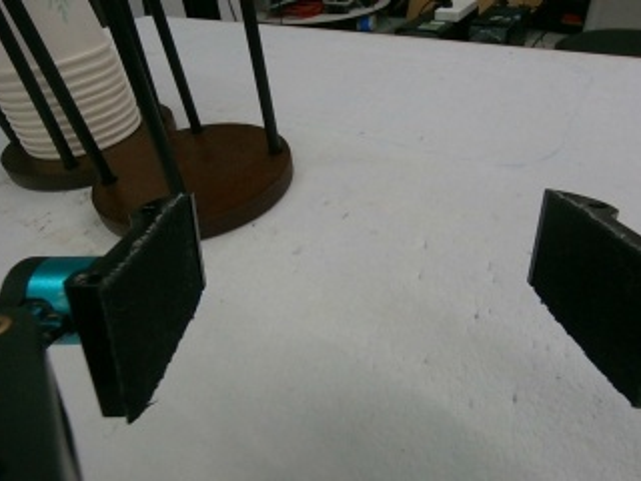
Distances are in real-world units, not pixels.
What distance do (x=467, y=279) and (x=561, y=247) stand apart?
0.081 metres

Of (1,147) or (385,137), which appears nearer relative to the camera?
(385,137)

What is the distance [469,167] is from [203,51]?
34.0 centimetres

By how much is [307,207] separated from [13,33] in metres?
0.163

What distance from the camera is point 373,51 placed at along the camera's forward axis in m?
0.404

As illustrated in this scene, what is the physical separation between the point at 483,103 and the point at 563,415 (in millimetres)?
225

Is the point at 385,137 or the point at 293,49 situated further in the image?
the point at 293,49

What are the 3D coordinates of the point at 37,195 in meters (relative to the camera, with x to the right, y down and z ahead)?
(-0.164, -0.026, 0.256)

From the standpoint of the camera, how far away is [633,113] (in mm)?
262

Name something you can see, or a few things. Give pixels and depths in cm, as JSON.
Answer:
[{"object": "holder", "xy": [209, 171], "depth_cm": 23.4}, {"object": "cups", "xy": [91, 91], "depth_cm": 25.2}]

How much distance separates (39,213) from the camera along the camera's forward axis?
0.240m

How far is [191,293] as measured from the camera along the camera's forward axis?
0.104 meters

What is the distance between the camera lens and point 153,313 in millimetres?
84

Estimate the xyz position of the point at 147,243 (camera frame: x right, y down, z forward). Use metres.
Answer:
(-0.032, 0.001, 0.082)

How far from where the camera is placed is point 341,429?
0.427ft

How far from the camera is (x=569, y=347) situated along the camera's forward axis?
0.143 m

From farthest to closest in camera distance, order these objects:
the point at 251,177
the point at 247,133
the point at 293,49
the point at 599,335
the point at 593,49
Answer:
the point at 593,49
the point at 293,49
the point at 247,133
the point at 251,177
the point at 599,335

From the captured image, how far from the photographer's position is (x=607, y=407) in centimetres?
12.6
